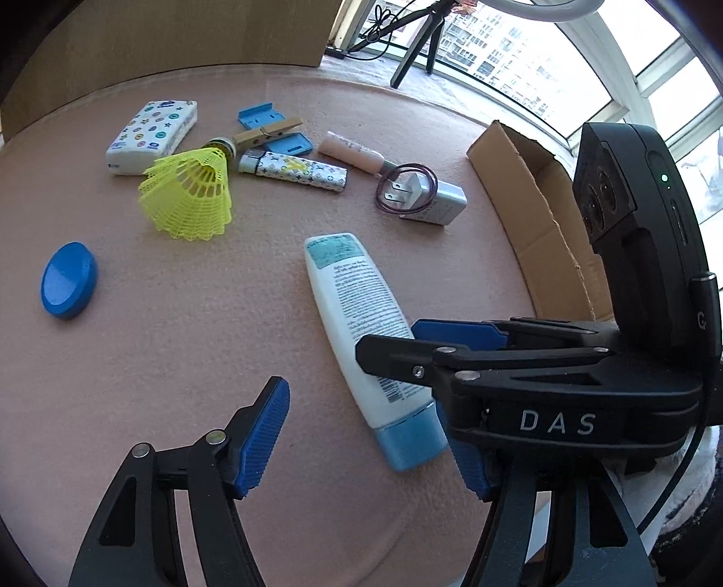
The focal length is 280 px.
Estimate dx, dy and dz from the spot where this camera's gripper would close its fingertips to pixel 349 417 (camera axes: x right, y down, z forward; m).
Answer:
(-0.008, 0.027, 0.019)

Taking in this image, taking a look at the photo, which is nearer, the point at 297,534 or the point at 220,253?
the point at 297,534

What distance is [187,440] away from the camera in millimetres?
113

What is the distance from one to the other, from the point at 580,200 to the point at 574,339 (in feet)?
0.25

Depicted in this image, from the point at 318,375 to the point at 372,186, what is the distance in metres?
0.15

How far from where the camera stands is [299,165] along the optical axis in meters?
0.18

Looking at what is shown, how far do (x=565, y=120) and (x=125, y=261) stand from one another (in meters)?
1.13

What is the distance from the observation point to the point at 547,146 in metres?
0.55

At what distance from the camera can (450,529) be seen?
0.14m

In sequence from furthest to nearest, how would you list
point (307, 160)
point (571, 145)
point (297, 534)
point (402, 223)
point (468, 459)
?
point (571, 145) > point (402, 223) > point (307, 160) > point (297, 534) > point (468, 459)

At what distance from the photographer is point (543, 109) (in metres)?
0.55

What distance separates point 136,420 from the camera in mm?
104

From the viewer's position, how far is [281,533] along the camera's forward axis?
11.2 centimetres

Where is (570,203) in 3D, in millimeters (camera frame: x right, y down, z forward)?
(307, -155, 306)

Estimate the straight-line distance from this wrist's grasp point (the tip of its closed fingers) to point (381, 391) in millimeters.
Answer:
13

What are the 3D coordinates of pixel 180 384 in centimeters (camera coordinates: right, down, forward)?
(-9.8, 4.1, 12.1)

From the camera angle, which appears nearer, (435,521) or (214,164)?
(214,164)

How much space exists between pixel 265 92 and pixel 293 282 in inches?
8.99

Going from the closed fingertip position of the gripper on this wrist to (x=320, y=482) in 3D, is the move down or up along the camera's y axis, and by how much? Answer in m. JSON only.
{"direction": "down", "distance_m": 0.062}

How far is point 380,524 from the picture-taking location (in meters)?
0.13

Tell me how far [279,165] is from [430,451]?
0.21 meters

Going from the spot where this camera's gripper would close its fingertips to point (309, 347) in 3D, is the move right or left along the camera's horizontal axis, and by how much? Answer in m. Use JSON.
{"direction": "left", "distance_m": 0.030}

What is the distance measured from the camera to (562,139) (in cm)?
65.2

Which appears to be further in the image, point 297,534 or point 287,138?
point 287,138

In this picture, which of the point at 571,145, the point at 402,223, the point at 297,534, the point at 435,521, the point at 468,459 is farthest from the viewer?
the point at 571,145

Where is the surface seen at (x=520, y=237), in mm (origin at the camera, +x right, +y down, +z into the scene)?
(161, -73, 247)

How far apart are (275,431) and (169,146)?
204mm
